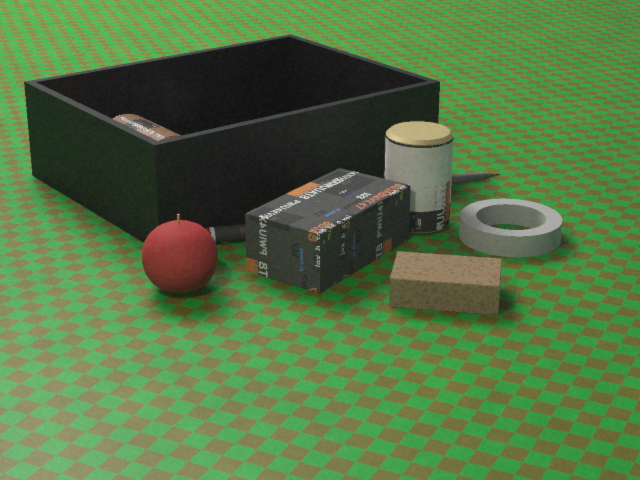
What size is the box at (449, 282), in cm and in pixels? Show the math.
Real size ≈ 10.3 cm
Edges: (390, 279), (499, 286)
Size in the image = sqrt((499 - 390)^2 + (286 - 279)^2) = 109 px
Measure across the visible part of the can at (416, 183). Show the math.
Real size ≈ 12.4 cm
Edges: (414, 234), (420, 122)
Size in the image = sqrt((420 - 414)^2 + (234 - 122)^2) = 112 px
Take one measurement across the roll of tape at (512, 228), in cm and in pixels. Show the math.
Real size ≈ 10.8 cm
Edges: (459, 228), (561, 228)
Size in the image = 561 - 459 = 102 px
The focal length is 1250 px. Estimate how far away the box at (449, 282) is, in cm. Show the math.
Distance = focal length * real size / size in the image = 1250 * 10.3 / 109 = 118.1 cm
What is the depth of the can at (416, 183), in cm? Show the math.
Distance = focal length * real size / size in the image = 1250 * 12.4 / 112 = 138.4 cm
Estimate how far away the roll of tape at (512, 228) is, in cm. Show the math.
Distance = focal length * real size / size in the image = 1250 * 10.8 / 102 = 132.4 cm
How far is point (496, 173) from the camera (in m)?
1.56
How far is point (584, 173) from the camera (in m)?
1.57
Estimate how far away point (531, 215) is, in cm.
139.3
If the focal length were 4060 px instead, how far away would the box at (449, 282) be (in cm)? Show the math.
Distance = focal length * real size / size in the image = 4060 * 10.3 / 109 = 383.7 cm
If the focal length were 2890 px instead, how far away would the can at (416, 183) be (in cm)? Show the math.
Distance = focal length * real size / size in the image = 2890 * 12.4 / 112 = 320.0 cm
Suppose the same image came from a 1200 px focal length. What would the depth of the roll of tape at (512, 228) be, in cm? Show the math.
Distance = focal length * real size / size in the image = 1200 * 10.8 / 102 = 127.1 cm
